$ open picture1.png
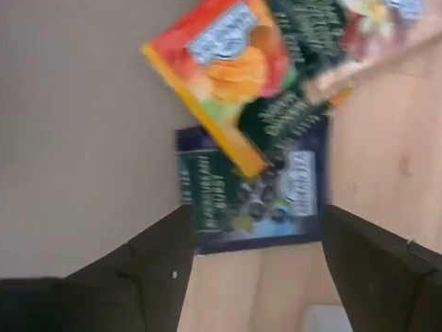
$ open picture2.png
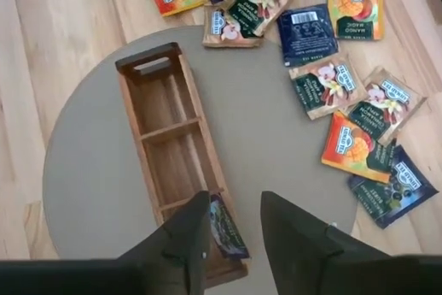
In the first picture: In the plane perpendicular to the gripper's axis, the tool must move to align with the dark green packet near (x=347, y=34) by 43 mm to the right and 64 mm up.
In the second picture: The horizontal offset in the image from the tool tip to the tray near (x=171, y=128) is 53 mm to the left.
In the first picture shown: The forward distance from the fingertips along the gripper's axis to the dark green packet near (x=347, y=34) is 56 mm.
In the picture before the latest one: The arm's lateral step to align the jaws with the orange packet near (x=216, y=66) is 18 mm to the left.
